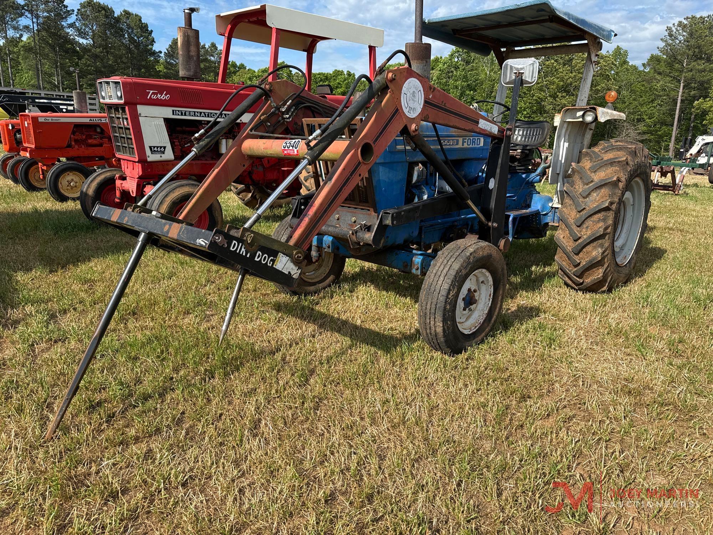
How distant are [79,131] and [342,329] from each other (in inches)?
311

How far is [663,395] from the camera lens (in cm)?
280

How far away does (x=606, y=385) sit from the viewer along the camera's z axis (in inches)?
115

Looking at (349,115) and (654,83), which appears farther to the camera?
(654,83)

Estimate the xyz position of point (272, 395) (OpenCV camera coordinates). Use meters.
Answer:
(-0.47, 0.72, 2.75)

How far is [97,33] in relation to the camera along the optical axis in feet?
167

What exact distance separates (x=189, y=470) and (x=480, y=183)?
127 inches

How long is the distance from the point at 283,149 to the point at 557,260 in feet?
8.10

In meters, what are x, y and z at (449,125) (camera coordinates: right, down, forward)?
(0.62, -0.96, 3.30)

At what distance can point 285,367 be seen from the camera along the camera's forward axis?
305cm

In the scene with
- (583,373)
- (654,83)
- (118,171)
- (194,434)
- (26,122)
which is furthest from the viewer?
(654,83)

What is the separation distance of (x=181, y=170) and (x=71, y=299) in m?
2.36

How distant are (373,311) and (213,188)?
1557 mm

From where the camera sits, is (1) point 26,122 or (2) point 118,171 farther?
(1) point 26,122

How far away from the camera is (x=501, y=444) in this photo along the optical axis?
2.39 meters

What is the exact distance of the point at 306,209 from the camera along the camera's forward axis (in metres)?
2.72

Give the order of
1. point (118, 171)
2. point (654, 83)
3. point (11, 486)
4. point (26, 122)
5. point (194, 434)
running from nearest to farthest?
point (11, 486) < point (194, 434) < point (118, 171) < point (26, 122) < point (654, 83)

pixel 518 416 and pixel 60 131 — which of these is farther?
pixel 60 131

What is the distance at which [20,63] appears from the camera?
65375mm

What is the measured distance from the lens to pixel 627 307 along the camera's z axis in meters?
3.97

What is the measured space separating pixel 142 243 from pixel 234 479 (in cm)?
124

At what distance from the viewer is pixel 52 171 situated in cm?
802

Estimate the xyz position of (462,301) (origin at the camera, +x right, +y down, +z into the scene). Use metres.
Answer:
(0.70, 0.23, 3.23)
